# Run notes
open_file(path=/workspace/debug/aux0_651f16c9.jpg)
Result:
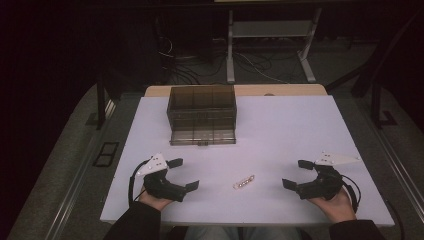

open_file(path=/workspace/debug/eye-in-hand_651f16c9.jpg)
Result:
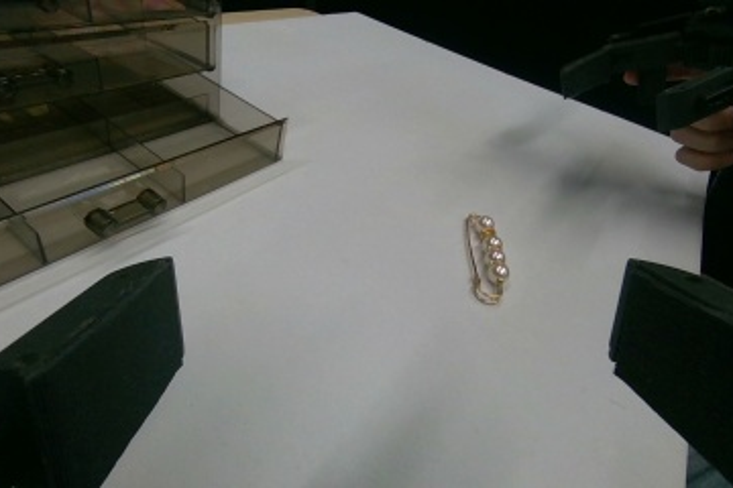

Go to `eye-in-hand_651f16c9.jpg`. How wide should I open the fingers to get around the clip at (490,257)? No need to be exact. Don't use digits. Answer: two centimetres
